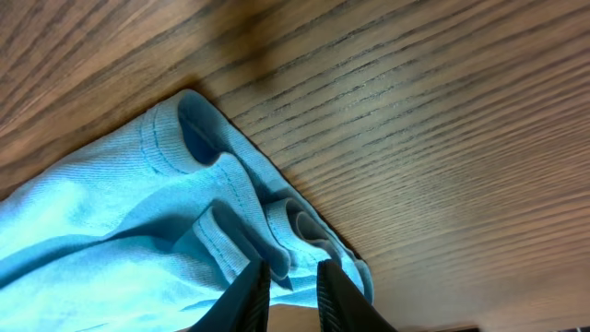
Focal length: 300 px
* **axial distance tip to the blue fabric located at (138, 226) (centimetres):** 4.0
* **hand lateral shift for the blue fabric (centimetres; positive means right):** -7.1
